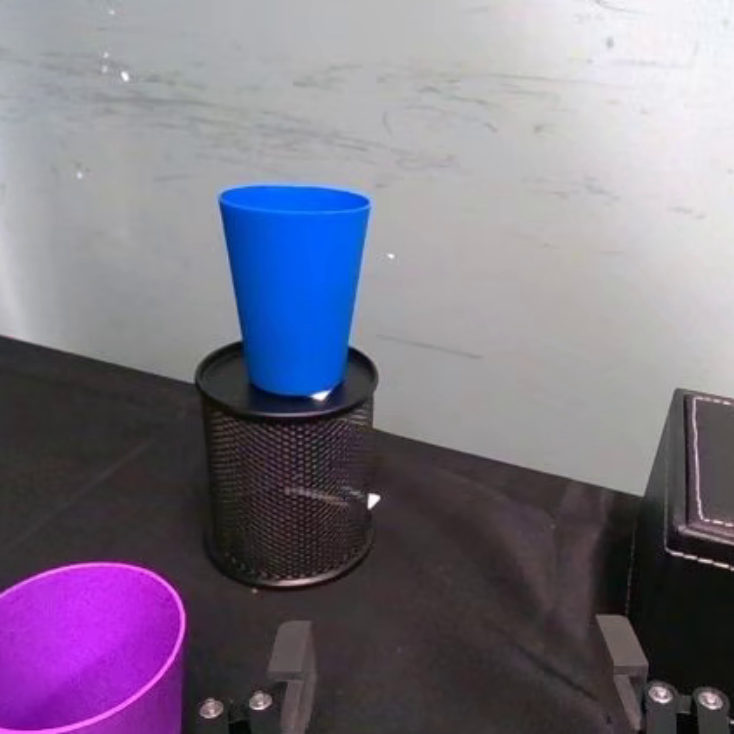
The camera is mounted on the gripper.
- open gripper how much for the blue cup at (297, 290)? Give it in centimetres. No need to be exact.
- Probably around 5 cm.
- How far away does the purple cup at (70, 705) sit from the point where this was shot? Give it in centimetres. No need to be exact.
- It's 24 cm away.
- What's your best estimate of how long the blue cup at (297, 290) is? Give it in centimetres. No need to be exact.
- Approximately 10 cm.
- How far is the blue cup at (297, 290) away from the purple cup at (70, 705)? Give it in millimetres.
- About 173 mm, straight-line.
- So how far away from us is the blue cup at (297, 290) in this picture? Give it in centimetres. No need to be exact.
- I'd say 28 cm.
